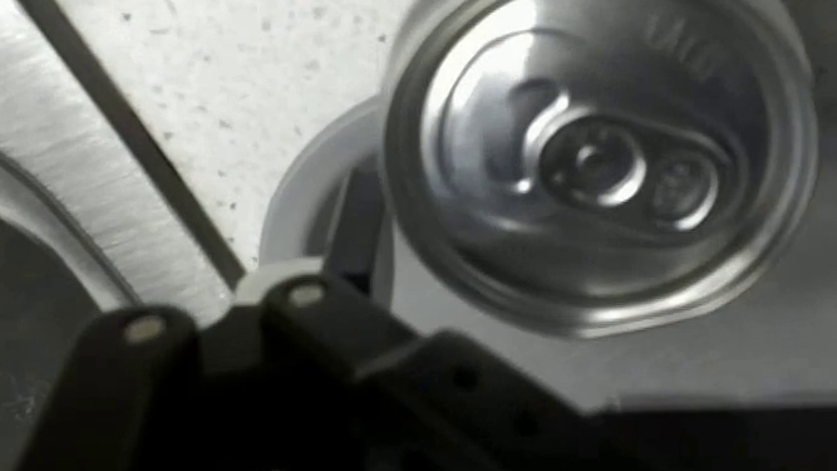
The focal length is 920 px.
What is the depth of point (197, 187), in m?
0.244
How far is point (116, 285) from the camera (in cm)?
26.3
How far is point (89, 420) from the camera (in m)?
0.093
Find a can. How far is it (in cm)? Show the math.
Location: (600, 102)
Endpoints: (415, 1), (814, 175)
Size in pixels = sqrt((814 - 415)^2 + (175 - 1)^2) = 435 px
Physical size: about 5.7 cm
Distance = focal length * physical size / size in pixels = 920 * 5.7 / 435 = 12.1 cm
